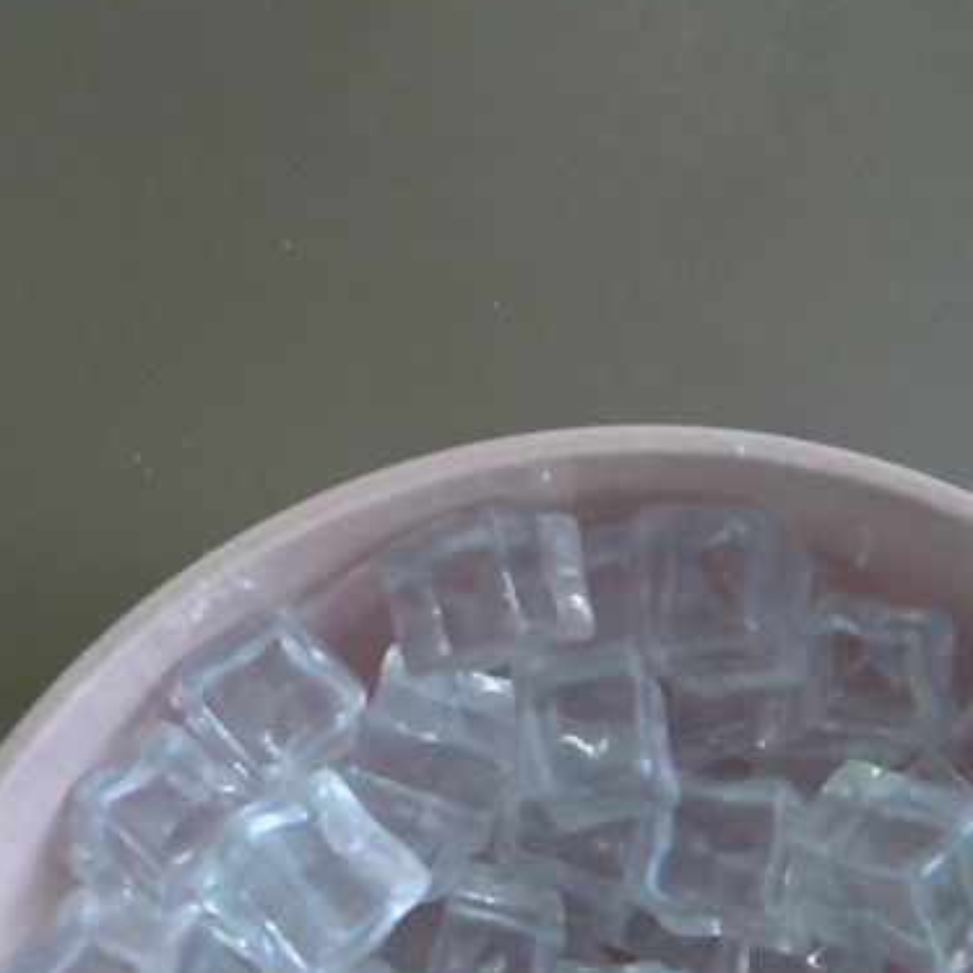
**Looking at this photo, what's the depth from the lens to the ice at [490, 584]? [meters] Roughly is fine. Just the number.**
0.18

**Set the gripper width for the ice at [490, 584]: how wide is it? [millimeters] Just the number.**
29

